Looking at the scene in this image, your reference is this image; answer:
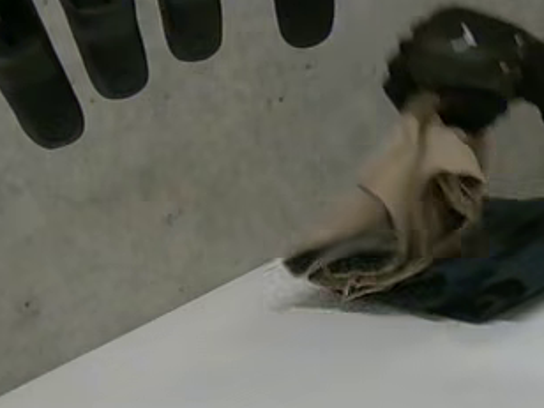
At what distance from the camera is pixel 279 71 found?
0.99m

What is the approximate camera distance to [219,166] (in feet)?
3.02

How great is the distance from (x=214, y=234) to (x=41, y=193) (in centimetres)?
23.4

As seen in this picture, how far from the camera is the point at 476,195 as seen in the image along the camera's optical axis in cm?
60.7

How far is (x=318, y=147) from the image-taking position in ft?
3.43

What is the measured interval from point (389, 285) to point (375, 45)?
1.917ft

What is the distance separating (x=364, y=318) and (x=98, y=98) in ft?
1.27

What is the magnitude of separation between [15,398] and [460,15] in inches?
21.86

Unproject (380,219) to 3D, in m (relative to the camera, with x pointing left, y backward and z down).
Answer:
(-0.098, -0.621, 0.015)

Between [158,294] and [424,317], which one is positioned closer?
[424,317]

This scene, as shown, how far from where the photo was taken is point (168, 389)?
2.011ft

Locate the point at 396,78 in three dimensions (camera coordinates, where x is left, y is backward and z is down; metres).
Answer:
(-0.111, -0.624, -0.109)

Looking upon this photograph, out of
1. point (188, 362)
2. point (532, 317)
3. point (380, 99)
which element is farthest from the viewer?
point (380, 99)

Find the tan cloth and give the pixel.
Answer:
(407, 207)

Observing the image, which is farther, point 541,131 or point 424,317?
point 541,131

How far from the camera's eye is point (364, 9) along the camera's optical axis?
3.679 feet

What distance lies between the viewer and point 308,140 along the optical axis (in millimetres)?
1031

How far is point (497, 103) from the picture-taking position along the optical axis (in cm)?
58.2
